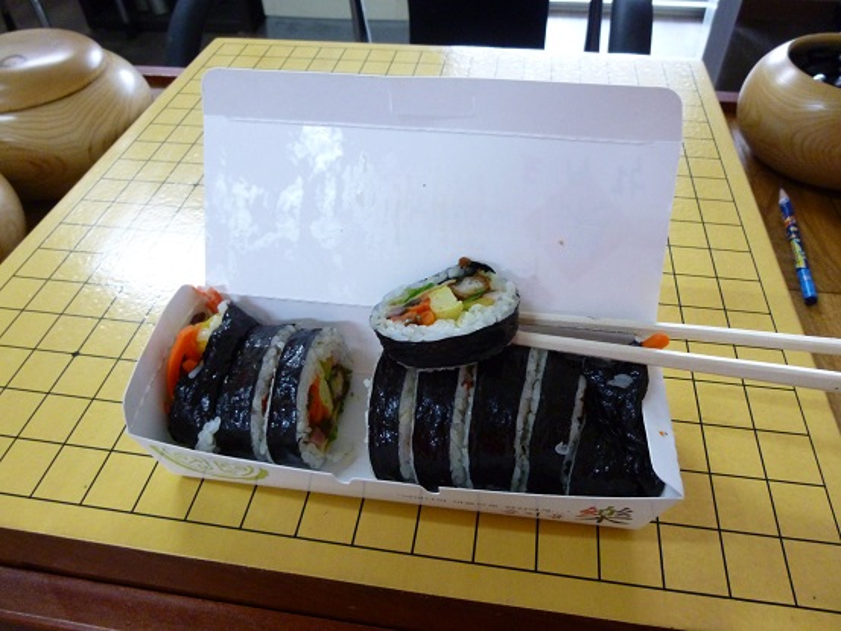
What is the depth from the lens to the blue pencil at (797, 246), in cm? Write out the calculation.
Edges: (780, 188), (813, 304)
Physical span across the view ≈ 8.1 cm
Span in pixels = √((813 - 780)² + (304 - 188)²) = 121 px
Focal length ≈ 610 px
Distance from the camera = focal length · physical span / span in pixels = 610 · 8.1 / 121 = 40.8 cm
